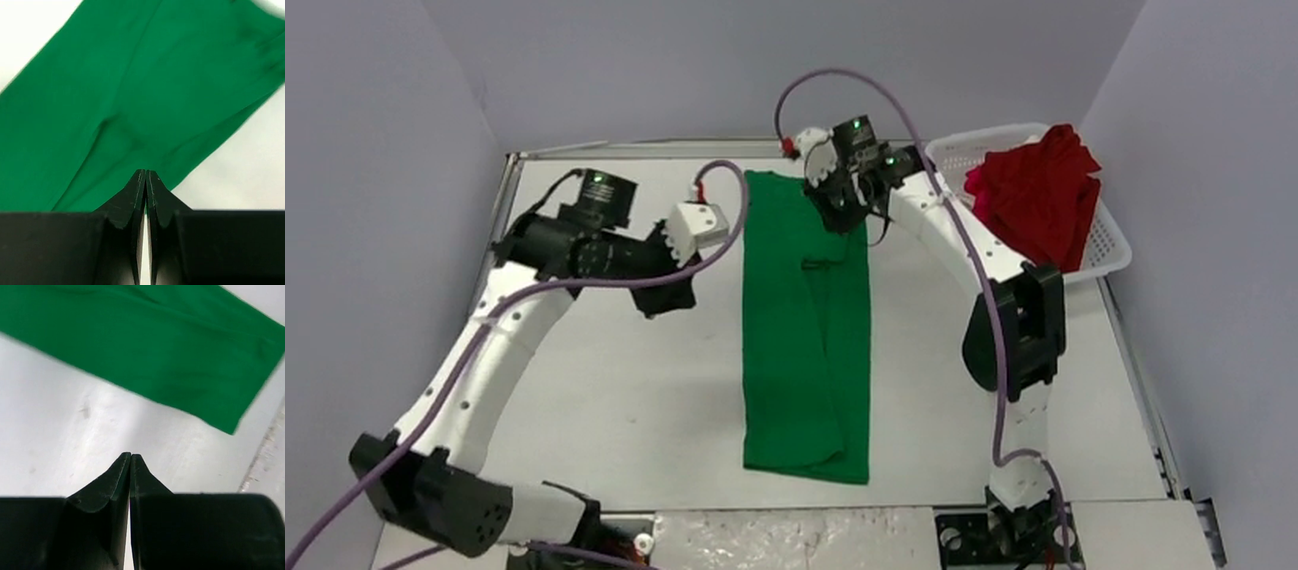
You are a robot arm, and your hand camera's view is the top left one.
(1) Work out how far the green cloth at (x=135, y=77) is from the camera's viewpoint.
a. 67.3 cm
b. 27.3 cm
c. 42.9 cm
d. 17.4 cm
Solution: b
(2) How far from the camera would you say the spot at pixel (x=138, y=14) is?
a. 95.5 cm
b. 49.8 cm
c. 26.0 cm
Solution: c
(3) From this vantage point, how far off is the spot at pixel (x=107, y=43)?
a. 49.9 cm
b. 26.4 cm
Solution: b
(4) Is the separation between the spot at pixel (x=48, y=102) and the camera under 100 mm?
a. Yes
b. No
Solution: b
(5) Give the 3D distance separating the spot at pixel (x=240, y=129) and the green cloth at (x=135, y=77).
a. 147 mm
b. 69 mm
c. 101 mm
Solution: a
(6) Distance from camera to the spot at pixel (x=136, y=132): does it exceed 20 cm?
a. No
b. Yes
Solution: b
